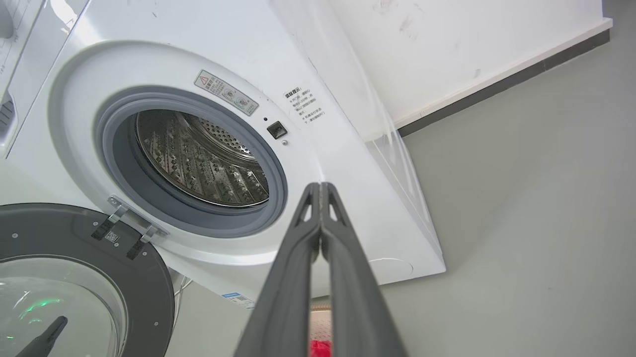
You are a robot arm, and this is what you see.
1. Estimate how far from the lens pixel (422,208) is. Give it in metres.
about 0.577 m
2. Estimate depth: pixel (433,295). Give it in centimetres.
about 52.9 cm
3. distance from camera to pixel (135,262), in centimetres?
about 50.2 cm
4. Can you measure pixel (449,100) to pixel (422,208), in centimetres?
about 49.0 cm
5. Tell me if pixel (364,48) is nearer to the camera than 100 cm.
yes
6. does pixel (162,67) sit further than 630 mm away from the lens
no
